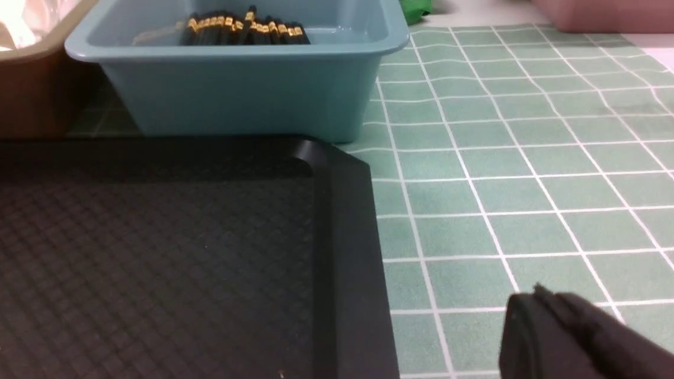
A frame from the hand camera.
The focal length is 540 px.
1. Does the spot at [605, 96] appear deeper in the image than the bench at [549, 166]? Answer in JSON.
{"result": true}
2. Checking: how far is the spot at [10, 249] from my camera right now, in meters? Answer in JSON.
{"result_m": 0.334}
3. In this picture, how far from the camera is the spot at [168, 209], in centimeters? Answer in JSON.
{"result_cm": 36.4}
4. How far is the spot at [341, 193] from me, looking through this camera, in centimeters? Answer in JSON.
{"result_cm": 32.8}
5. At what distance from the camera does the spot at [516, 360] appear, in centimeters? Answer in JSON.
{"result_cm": 8.9}
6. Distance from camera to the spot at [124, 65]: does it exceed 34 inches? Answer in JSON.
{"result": false}
